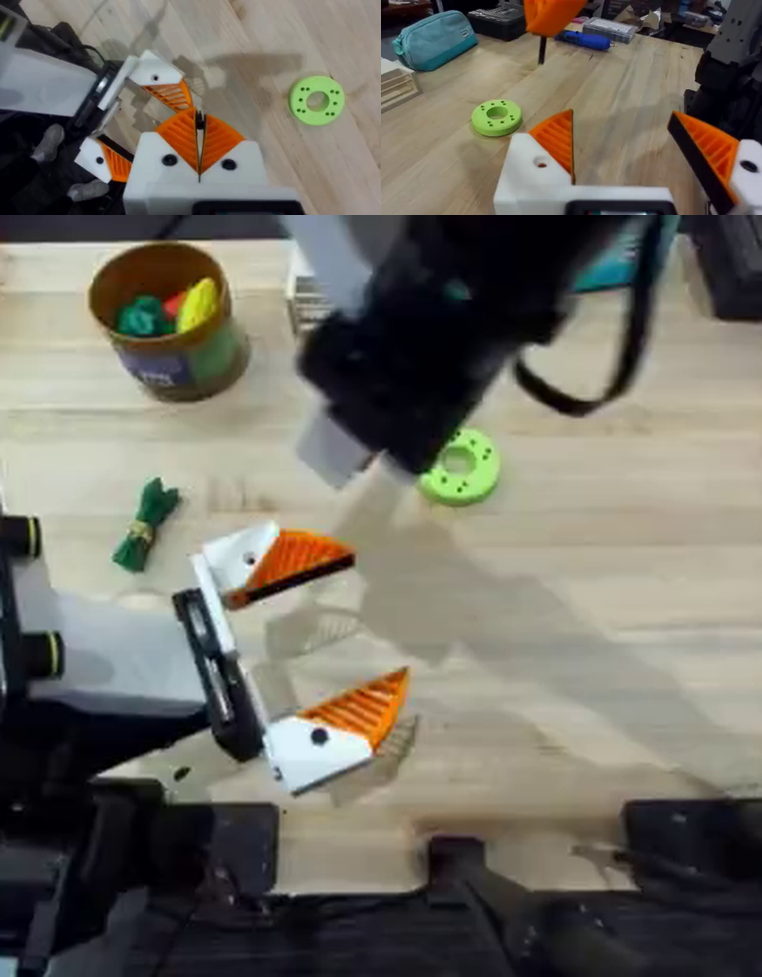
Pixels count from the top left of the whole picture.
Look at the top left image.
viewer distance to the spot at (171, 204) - 111 mm
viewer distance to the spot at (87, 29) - 436 mm
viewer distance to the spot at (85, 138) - 279 mm
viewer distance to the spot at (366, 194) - 423 mm
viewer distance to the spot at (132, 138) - 469 mm
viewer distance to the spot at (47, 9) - 440 mm
